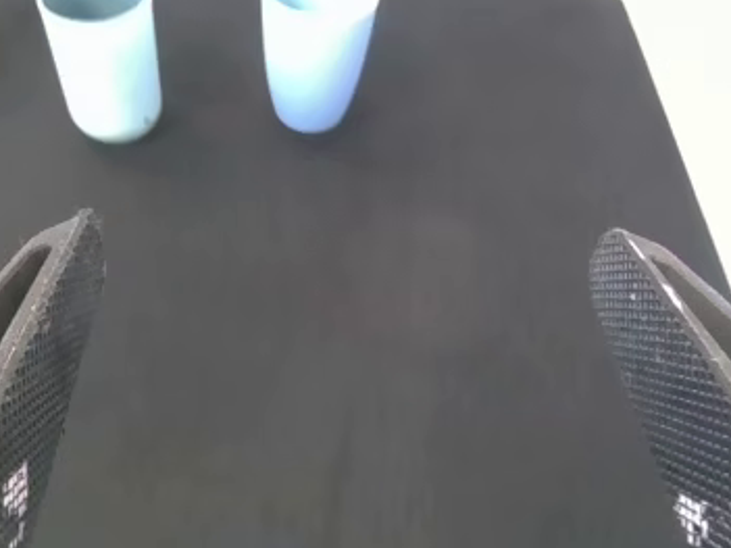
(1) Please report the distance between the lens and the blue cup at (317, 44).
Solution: Depth: 43.6cm.
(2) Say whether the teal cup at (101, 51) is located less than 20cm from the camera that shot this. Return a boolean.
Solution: false
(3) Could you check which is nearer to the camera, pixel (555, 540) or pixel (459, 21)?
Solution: I'd say pixel (555, 540).
